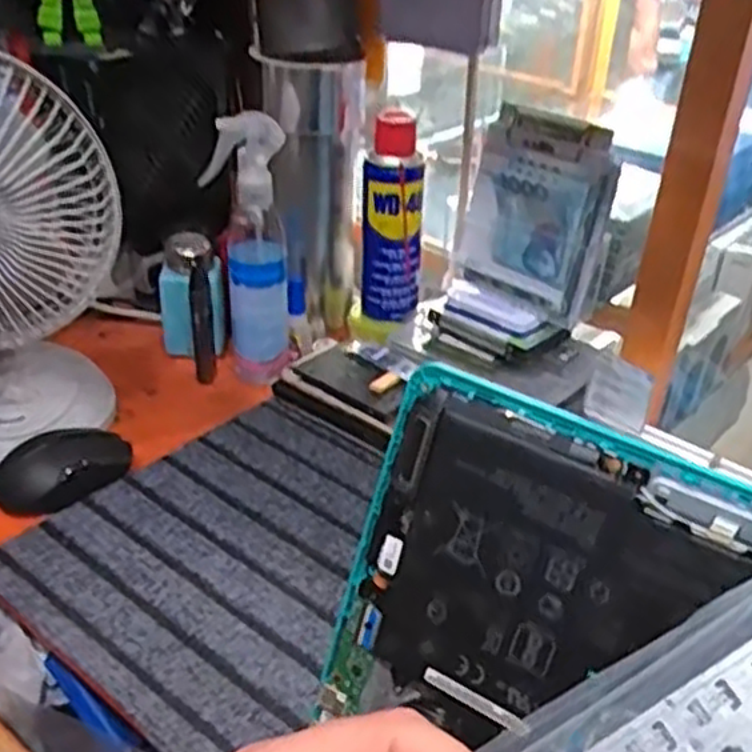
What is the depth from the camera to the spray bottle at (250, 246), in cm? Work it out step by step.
Edge pixels: (240, 111), (249, 381)
Physical size across the line of sight ≈ 22.0 cm
Size in the image = sqrt((249 - 240)^2 + (381 - 111)^2) = 270 px
Focal length ≈ 860 px
Distance = focal length * physical size / size in the image = 860 * 22.0 / 270 = 70.1 cm
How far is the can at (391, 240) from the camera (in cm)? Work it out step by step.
Edge pixels: (400, 108), (380, 343)
Physical size across the line of sight ≈ 19.9 cm
Size in the image = sqrt((400 - 380)^2 + (343 - 108)^2) = 236 px
Distance = focal length * physical size / size in the image = 860 * 19.9 / 236 = 72.5 cm
